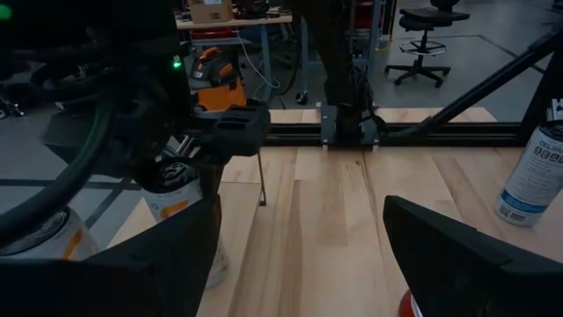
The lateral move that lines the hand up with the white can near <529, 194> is 33.0 cm right.
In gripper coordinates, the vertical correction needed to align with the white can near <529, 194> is 12.1 cm down.
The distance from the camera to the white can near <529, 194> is 39.1 cm.
